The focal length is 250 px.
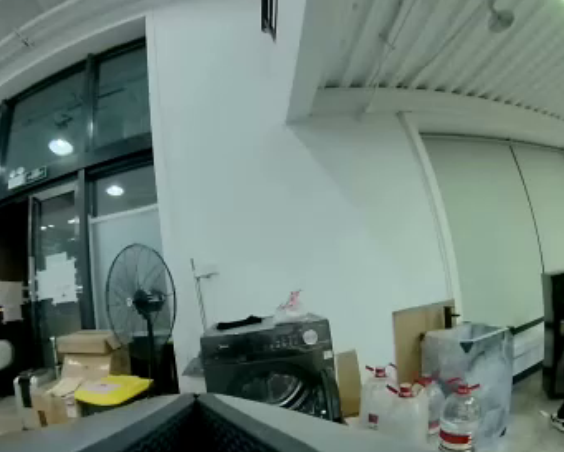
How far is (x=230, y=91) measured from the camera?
2.227m

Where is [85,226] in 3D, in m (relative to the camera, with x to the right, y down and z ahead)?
(-1.916, -0.069, 1.979)

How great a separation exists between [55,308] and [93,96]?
260.4 centimetres

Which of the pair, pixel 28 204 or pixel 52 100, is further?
pixel 52 100

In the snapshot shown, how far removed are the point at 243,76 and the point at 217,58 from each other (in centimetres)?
38.7

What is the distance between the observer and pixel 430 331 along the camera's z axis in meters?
1.783

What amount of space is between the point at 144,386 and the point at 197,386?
40.2 cm

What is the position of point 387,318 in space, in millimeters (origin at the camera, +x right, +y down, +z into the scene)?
(842, 673, 1877)

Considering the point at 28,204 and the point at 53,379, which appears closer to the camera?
the point at 53,379

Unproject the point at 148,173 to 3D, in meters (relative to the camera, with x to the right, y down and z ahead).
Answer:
(-1.342, -0.596, 2.338)

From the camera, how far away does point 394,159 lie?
2.291m

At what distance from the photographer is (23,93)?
7.665 ft

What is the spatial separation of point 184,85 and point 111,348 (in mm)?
2448

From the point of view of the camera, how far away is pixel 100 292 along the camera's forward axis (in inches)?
74.43

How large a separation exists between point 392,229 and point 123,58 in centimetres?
370.2

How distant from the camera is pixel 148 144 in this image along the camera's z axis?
7.404 feet

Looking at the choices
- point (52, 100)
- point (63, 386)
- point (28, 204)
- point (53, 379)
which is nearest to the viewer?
point (63, 386)

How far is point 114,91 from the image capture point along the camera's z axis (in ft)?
8.115

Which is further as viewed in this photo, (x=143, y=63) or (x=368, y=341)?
(x=143, y=63)

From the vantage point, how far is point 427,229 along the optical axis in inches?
84.51

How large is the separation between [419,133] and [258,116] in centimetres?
151.3

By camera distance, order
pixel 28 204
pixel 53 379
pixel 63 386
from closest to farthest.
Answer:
pixel 63 386 < pixel 53 379 < pixel 28 204

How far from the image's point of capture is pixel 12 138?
215.9 centimetres
